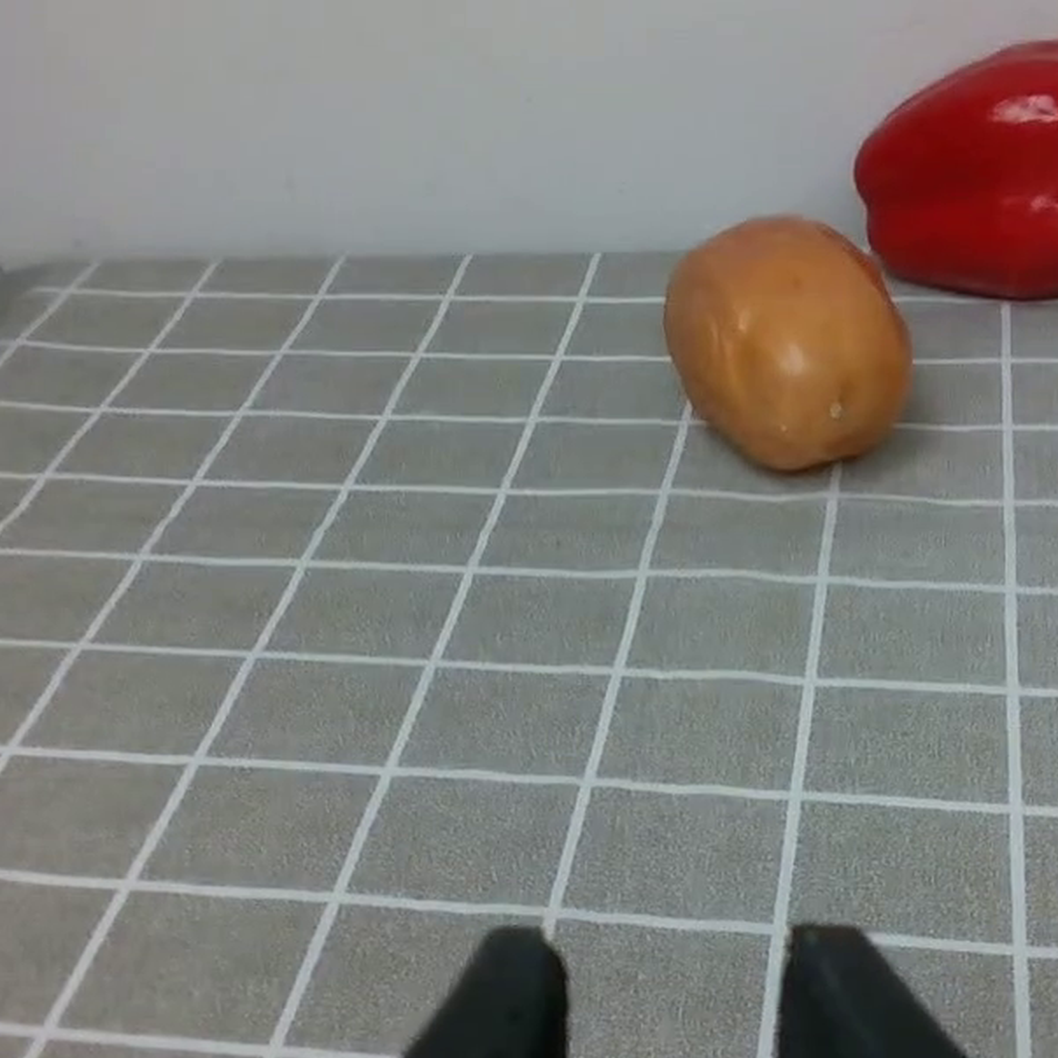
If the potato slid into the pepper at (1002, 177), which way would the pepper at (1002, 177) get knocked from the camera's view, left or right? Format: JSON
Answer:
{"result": "right"}
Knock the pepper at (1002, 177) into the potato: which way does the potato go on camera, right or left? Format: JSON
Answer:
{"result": "left"}
